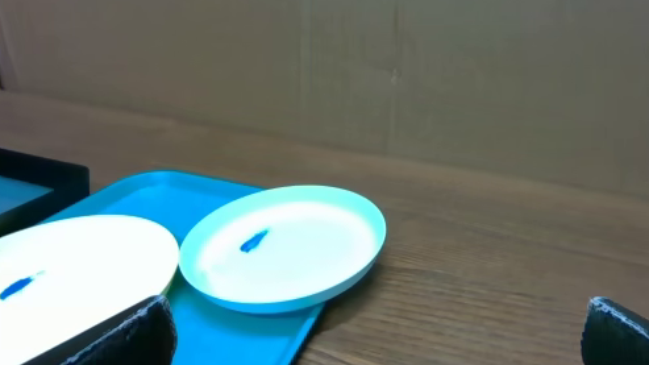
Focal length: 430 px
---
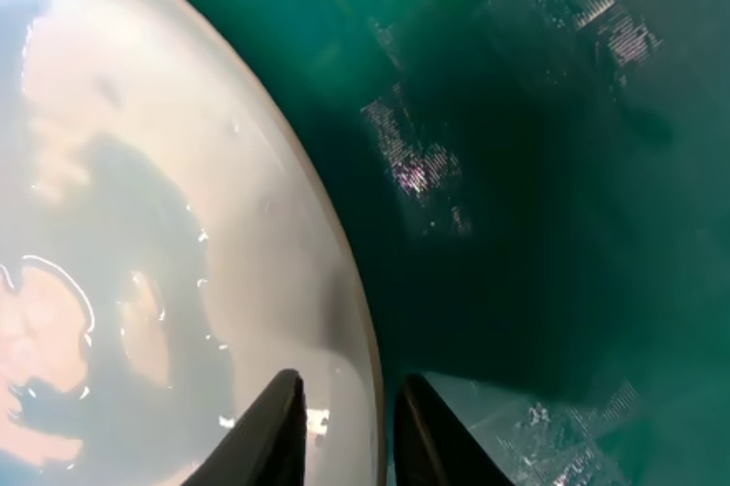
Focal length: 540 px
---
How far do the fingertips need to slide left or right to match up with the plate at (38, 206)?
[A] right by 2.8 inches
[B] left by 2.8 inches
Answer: [B] left by 2.8 inches
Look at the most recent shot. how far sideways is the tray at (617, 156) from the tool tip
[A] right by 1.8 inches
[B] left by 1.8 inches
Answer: [A] right by 1.8 inches
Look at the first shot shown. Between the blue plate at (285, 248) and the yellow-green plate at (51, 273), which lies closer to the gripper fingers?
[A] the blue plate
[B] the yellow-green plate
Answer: [A] the blue plate
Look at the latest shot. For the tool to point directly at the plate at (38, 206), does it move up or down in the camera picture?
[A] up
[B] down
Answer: [A] up
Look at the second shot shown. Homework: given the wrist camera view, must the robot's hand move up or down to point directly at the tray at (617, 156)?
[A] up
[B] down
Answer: [A] up
